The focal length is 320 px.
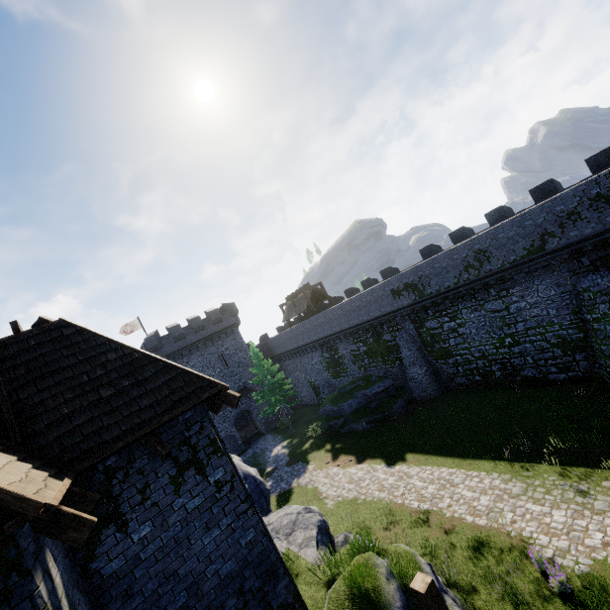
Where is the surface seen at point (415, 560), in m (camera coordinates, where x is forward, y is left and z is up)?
(8.41, -2.95, -6.84)

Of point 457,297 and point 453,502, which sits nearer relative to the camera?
point 453,502

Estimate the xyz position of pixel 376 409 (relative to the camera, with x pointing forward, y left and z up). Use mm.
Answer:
(26929, -6121, -8945)

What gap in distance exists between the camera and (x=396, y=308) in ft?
86.7

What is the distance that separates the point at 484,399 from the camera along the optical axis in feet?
70.5

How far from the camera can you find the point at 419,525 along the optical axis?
13864mm

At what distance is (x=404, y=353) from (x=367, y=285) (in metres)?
9.19

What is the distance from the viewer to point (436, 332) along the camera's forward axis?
25053 millimetres

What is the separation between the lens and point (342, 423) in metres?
28.1

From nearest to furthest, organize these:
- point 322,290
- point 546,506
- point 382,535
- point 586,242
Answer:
point 546,506 < point 382,535 < point 586,242 < point 322,290

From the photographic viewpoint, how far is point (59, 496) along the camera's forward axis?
148 inches

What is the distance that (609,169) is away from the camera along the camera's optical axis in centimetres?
1451

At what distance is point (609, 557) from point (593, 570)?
0.88 metres

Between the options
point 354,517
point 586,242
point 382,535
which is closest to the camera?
point 382,535

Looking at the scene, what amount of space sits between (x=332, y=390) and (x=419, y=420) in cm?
1606

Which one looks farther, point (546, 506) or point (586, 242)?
point (586, 242)

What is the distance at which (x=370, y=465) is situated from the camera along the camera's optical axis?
67.7 feet

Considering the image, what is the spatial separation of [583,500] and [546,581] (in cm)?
361

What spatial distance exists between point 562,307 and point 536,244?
4.09 meters

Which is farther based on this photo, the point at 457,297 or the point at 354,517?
the point at 457,297

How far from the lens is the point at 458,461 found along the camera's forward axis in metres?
16.8

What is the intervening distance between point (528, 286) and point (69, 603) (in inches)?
901

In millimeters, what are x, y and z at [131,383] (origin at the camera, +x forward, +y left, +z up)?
(6803, 3717, -1697)
